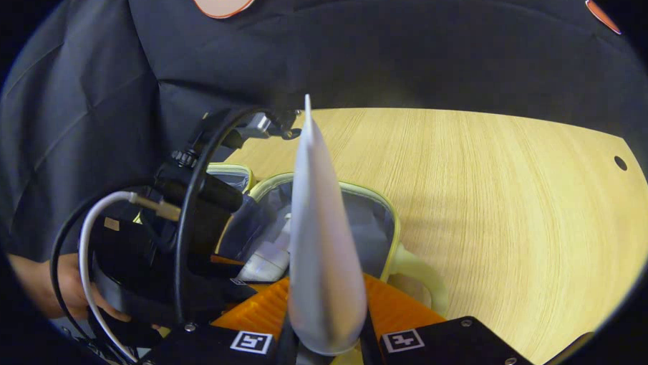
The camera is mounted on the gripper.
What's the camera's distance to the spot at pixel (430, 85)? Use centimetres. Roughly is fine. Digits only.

43

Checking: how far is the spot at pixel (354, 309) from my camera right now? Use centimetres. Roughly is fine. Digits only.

9

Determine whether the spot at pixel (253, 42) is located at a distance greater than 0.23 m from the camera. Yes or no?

yes

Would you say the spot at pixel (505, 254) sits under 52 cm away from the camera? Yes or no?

yes

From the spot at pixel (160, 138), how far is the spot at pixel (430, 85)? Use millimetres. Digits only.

941

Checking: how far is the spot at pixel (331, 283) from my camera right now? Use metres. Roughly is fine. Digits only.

0.09

